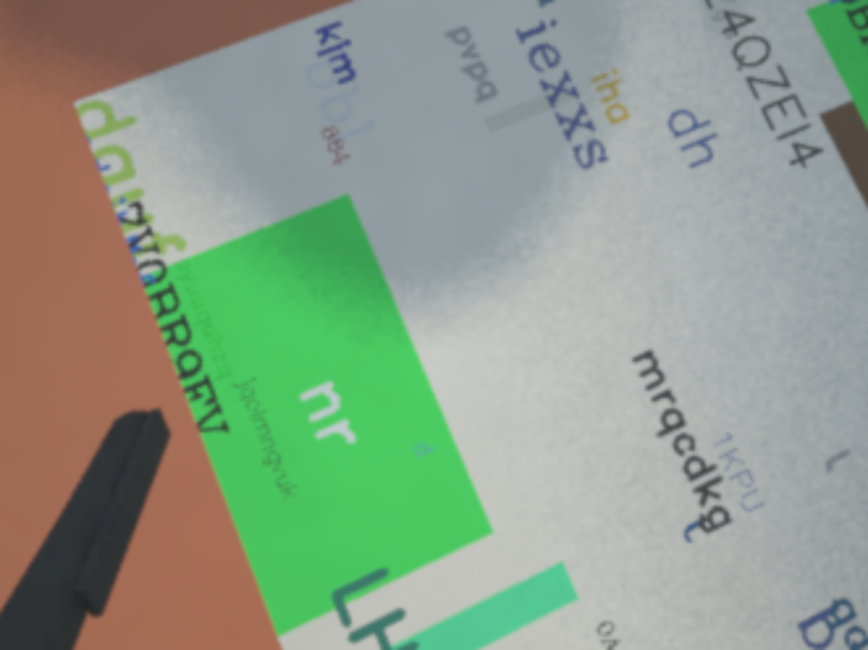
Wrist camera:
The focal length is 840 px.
Operator: Could you work out how far sideways the hand has to go to line up with the point at (x=266, y=179)? Measure in cm. Roughly is fine. Answer in a sentence.
Robot: Laterally, the point at (x=266, y=179) lies away from the gripper tips by 5 centimeters to the left.
Operator: Quick one: lateral offset from the jaws to the sheet of paper at (x=690, y=281)? Measure in cm. Roughly is fine. Answer in a sentence.
Robot: Measured sideways from the fingers, the position of the sheet of paper at (x=690, y=281) is 4 centimeters to the right.
Operator: To center the gripper on the point at (x=376, y=326), go left or right? Answer in a sentence.
Robot: From the hand's current position, the point at (x=376, y=326) is to the left.
Operator: How far should I advance the hand so its fingertips are level with the sheet of paper at (x=690, y=281)? Measure in cm. Roughly is fine. Answer in a sentence.
Robot: The approach-axis offset between the TCP and the sheet of paper at (x=690, y=281) is 6 centimeters.
Operator: Would the point at (x=376, y=326) remain out ahead of the end effector after it moves 2.1 centimeters forward?
Robot: Yes
Operator: how far do I still have to push forward to be even with the point at (x=266, y=179)
Measure in cm. Roughly is fine. Answer in a sentence.
Robot: The approach depth from the fingertips to the point at (x=266, y=179) is about 7 centimeters.
